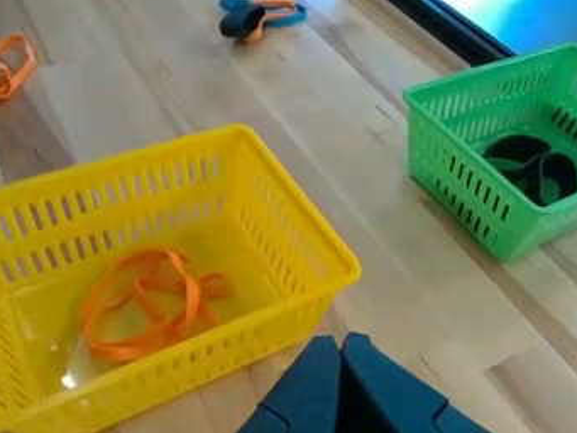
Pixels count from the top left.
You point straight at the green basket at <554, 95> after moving 0.174 m right and 0.031 m up.
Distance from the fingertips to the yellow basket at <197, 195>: 0.199 m.
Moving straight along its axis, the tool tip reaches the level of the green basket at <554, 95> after 0.307 m.
